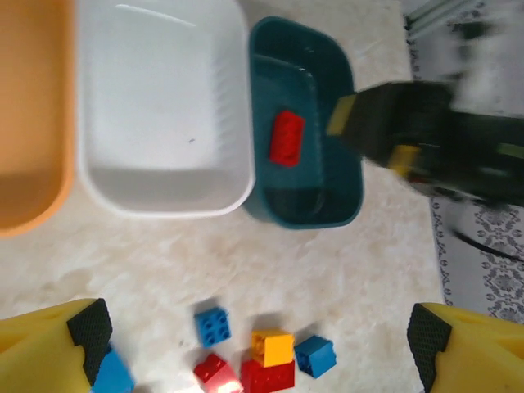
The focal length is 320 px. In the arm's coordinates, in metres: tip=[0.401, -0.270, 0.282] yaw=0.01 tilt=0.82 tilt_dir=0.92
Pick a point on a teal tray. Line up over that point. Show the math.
Teal tray: pixel (300, 70)
Where the gripper would land: (110, 269)
Error right in the image ~ 0.227 m
Error up in the image ~ 0.275 m
Image right, in the arm's axes = (cos(yaw), sin(yaw)) = (cos(0.01), sin(0.01)) = (1.000, 0.010)
Image up, in the arm's axes = (-sin(yaw), cos(yaw)) = (-0.010, 1.000)
Move = error right * image right + error up * image up = 0.227 * (1.000, 0.010) + 0.275 * (-0.010, 1.000) = (0.224, 0.277) m
Target = tip + move = (0.401, -0.270) + (0.224, 0.277) = (0.625, 0.007) m
Length of the move = sqrt(0.224**2 + 0.277**2) = 0.356 m
Lined up before moving (within 0.02 m)? 0.356 >= 0.02, so no
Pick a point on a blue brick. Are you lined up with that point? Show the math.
Blue brick: pixel (211, 322)
Where the gripper would land: (110, 269)
Error right in the image ~ 0.097 m
Error up in the image ~ -0.056 m
Image right, in the arm's axes = (cos(yaw), sin(yaw)) = (cos(0.01), sin(0.01)) = (1.000, 0.010)
Image up, in the arm's axes = (-sin(yaw), cos(yaw)) = (-0.010, 1.000)
Move = error right * image right + error up * image up = 0.097 * (1.000, 0.010) + (-0.056) * (-0.010, 1.000) = (0.098, -0.055) m
Target = tip + move = (0.401, -0.270) + (0.098, -0.055) = (0.499, -0.325) m
Length of the move = sqrt(0.098**2 + (-0.055)**2) = 0.112 m
Lined up (within 0.02 m)? 0.112 >= 0.02, so no
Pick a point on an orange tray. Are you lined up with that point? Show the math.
Orange tray: pixel (37, 28)
Where the gripper would land: (110, 269)
Error right in the image ~ -0.083 m
Error up in the image ~ 0.222 m
Image right, in the arm's axes = (cos(yaw), sin(yaw)) = (cos(0.01), sin(0.01)) = (1.000, 0.010)
Image up, in the arm's axes = (-sin(yaw), cos(yaw)) = (-0.010, 1.000)
Move = error right * image right + error up * image up = -0.083 * (1.000, 0.010) + 0.222 * (-0.010, 1.000) = (-0.085, 0.221) m
Target = tip + move = (0.401, -0.270) + (-0.085, 0.221) = (0.316, -0.049) m
Length of the move = sqrt((-0.085)**2 + 0.221**2) = 0.237 m
Lined up (within 0.02 m)? 0.237 >= 0.02, so no
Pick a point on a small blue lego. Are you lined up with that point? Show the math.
Small blue lego: pixel (315, 352)
Where the gripper would land: (110, 269)
Error right in the image ~ 0.233 m
Error up in the image ~ -0.102 m
Image right, in the arm's axes = (cos(yaw), sin(yaw)) = (cos(0.01), sin(0.01)) = (1.000, 0.010)
Image up, in the arm's axes = (-sin(yaw), cos(yaw)) = (-0.010, 1.000)
Move = error right * image right + error up * image up = 0.233 * (1.000, 0.010) + (-0.102) * (-0.010, 1.000) = (0.234, -0.100) m
Target = tip + move = (0.401, -0.270) + (0.234, -0.100) = (0.635, -0.370) m
Length of the move = sqrt(0.234**2 + (-0.100)**2) = 0.254 m
Lined up (within 0.02 m)? 0.254 >= 0.02, so no
